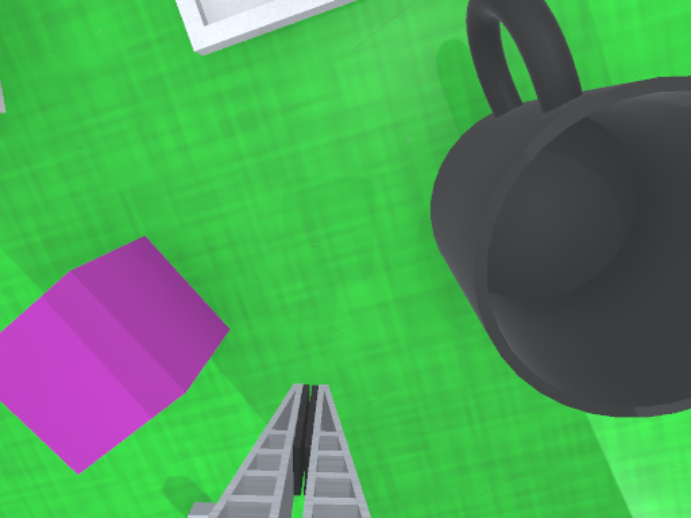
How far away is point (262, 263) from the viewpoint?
0.204m

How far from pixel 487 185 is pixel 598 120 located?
9.0cm

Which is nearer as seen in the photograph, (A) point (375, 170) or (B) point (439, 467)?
(A) point (375, 170)

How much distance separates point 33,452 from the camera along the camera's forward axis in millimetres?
234

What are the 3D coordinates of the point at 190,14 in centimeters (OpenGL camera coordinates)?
(-5.4, 8.6, -17.2)

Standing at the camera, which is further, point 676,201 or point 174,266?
point 174,266

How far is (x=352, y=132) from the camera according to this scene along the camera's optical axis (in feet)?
0.621

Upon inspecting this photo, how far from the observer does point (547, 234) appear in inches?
7.55

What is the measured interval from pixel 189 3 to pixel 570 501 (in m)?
0.262

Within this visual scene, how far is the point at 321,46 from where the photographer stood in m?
0.182

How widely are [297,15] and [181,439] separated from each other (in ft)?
0.617

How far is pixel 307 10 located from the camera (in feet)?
0.556

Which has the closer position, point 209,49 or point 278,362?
point 209,49

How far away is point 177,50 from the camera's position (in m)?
0.185

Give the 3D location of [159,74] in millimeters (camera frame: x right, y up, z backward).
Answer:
(-71, 70, -187)

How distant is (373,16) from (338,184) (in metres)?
0.062

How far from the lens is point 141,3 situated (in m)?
0.181
